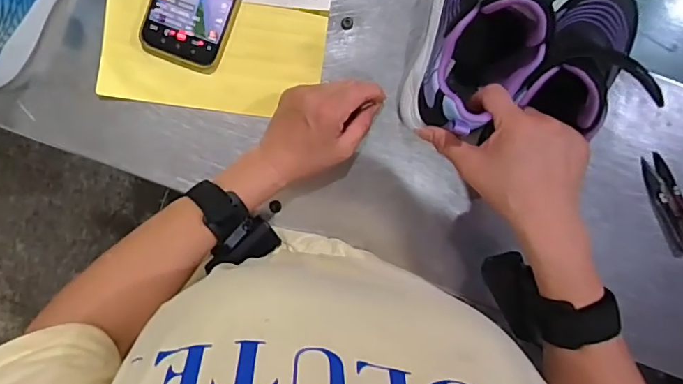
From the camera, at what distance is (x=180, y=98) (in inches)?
17.69

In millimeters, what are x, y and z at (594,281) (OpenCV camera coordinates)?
(171, 59, 370)

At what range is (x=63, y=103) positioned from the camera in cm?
44.0

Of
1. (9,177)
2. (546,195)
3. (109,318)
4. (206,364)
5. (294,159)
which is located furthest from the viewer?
(9,177)

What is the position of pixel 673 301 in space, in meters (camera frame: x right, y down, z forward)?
(0.308, 0.100, 0.516)

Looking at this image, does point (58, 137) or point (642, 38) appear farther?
point (642, 38)

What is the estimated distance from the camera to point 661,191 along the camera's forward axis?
1.608 feet

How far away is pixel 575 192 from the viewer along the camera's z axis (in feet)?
1.246

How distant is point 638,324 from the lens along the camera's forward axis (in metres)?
0.560

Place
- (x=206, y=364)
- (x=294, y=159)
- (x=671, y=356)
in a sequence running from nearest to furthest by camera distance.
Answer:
1. (x=206, y=364)
2. (x=294, y=159)
3. (x=671, y=356)

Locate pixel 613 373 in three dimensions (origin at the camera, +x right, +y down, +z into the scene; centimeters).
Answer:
(18.1, 12.0, 37.0)

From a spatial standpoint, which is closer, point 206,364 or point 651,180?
point 206,364

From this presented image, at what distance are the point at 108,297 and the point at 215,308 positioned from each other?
11.4cm

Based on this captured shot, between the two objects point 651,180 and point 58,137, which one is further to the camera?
point 651,180

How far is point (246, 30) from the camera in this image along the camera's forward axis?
448mm

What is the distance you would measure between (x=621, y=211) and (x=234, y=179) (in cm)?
36.4

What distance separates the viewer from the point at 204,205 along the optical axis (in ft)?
1.296

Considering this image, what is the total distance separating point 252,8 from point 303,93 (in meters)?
0.106

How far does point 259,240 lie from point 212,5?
218mm

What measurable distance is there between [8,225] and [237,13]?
958 millimetres

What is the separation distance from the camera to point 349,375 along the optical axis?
0.251 meters

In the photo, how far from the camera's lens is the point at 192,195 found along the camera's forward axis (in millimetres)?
400

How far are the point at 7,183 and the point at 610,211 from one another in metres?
1.168
